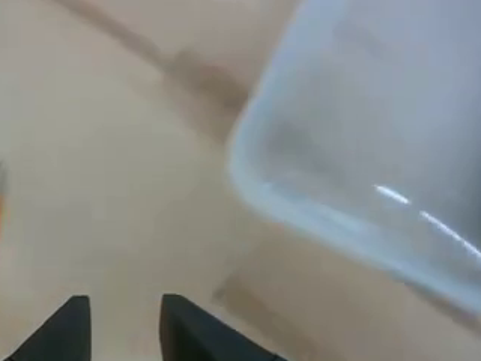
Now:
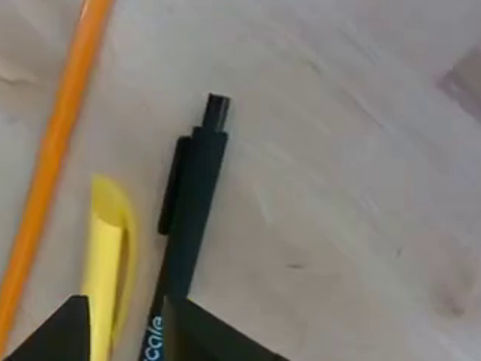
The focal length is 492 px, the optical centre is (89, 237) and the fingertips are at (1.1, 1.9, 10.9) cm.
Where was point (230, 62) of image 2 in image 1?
[79, 274]
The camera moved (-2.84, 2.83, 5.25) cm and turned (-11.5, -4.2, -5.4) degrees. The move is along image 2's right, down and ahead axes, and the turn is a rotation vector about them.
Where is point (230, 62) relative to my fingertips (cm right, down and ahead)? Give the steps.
Match in image 1: (79, 274)
Lens distortion: small
Corrected for the turn = (79, 274) rotated by (11.5, 4.2, 5.4) degrees = (116, 176)
Shift in x = 116 - 230 = -114 px
Pixels from centre = 116 - 89 = 27 px
Depth = (focal length × move right - pixels from centre × move ahead) / shift = (492 × (-2.84) - 27 × 5.25) / (-114) = (-1397.28 - 141.75) / (-114) = -1539.03 / (-114) = 13.5 cm
Right of the camera = (x - centre x) × depth / focal length = (230 - 89) × 13.5 / 492 = 3.9 cm
Down from the camera = (y - centre y) × depth / focal length = (62 - 237) × 13.5 / 492 = -4.8 cm
From the fingertips = (right, down, depth) - fingertips = (3.9, -4.8, 13.5) - (1.1, 1.9, 10.9) = (2.8, -6.7, 2.6) cm
Between the fingers? no
